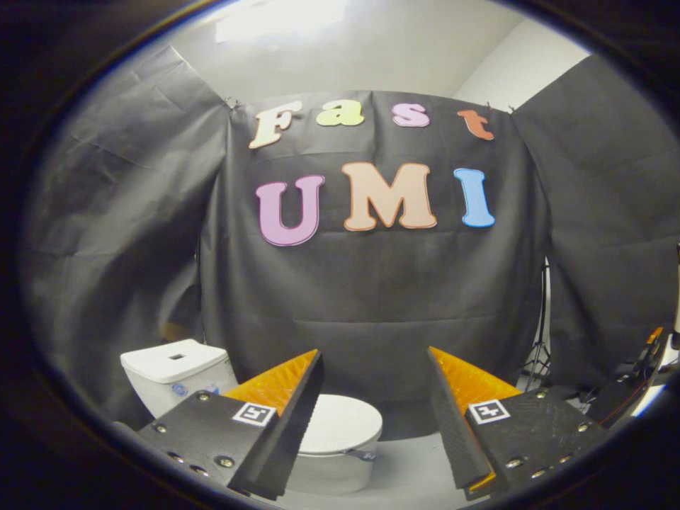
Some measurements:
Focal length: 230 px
- I'd like the distance from the camera to pixel [220, 159]. Use centimeters. Number only.
= 94.8
- I'd like the distance from the camera to pixel [337, 235]. Use centimeters. Number only.
= 85.6
- I'd like the distance from the camera to pixel [479, 192]. Use centimeters. Number only.
= 80.8
- I'd like the distance from the camera to pixel [328, 209]. Use centimeters. Number only.
= 87.5
- I'd like the distance from the camera to pixel [529, 200]. Use centimeters. Number only.
= 78.1
- I'd like the distance from the camera to pixel [348, 107]. Use centimeters. Number only.
= 95.9
- Report the depth value at pixel [529, 340]. Use centimeters. Number only.
= 70.5
